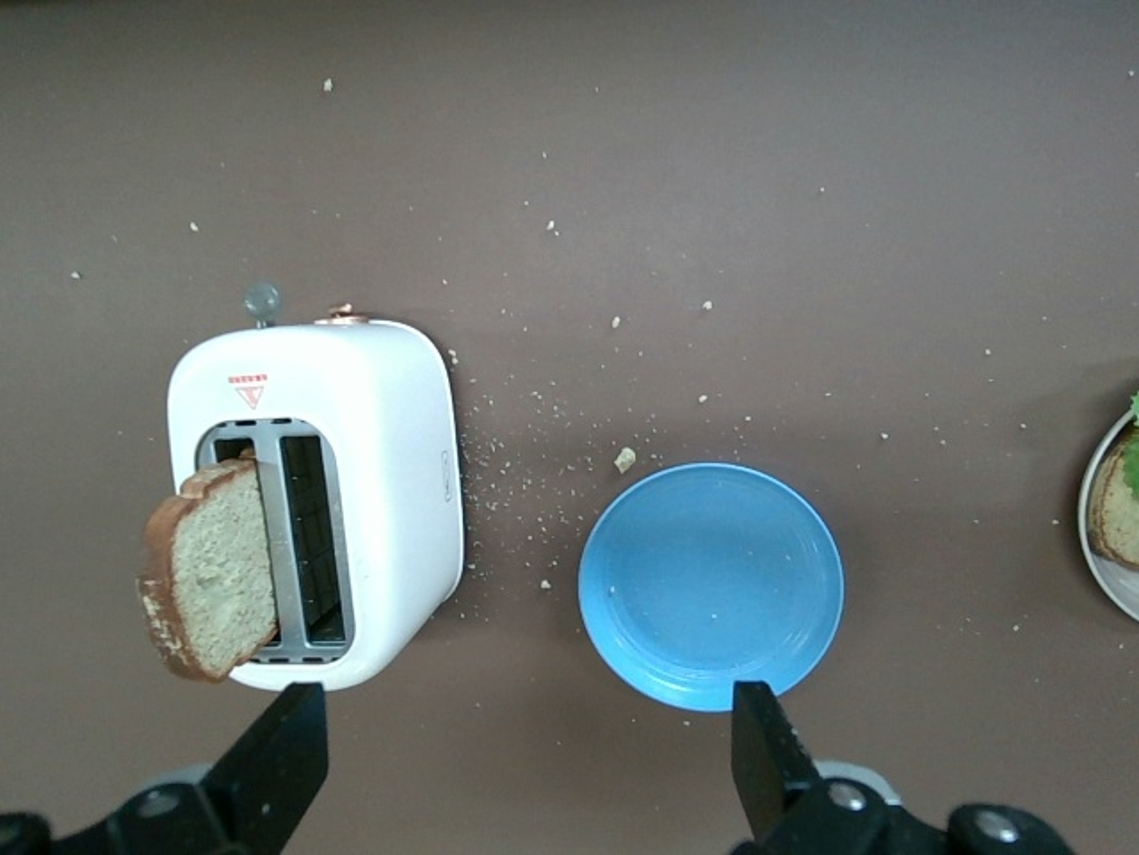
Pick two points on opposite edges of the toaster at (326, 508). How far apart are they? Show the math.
Real size ~ 21.3 cm
Edges: (290, 326), (361, 680)
Size in the image = sqrt((361 - 290)**2 + (680 - 326)**2) = 361 px
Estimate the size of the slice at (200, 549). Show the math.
Real size ~ 10.8 cm
Edges: (191, 476), (217, 681)
Size in the image = sqrt((217 - 191)**2 + (681 - 476)**2) = 207 px
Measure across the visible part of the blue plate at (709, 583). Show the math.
Real size ~ 19.7 cm
Edges: (586, 627), (834, 544)
Size in the image = sqrt((834 - 586)**2 + (627 - 544)**2) = 262 px
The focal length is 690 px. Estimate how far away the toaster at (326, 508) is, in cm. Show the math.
Depth = focal length * real size / size in the image = 690 * 21.3 / 361 = 40.7 cm
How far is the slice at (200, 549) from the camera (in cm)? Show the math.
Depth = focal length * real size / size in the image = 690 * 10.8 / 207 = 36.0 cm
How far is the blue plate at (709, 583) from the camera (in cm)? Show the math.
Depth = focal length * real size / size in the image = 690 * 19.7 / 262 = 51.9 cm
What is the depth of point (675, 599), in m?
0.544
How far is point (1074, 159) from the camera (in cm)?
46.5
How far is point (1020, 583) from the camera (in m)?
0.516
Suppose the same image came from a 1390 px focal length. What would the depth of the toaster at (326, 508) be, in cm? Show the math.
Depth = focal length * real size / size in the image = 1390 * 21.3 / 361 = 82.0 cm
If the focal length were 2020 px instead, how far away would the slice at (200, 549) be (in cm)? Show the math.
Depth = focal length * real size / size in the image = 2020 * 10.8 / 207 = 105.4 cm
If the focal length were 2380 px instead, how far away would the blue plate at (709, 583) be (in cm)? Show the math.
Depth = focal length * real size / size in the image = 2380 * 19.7 / 262 = 179.0 cm
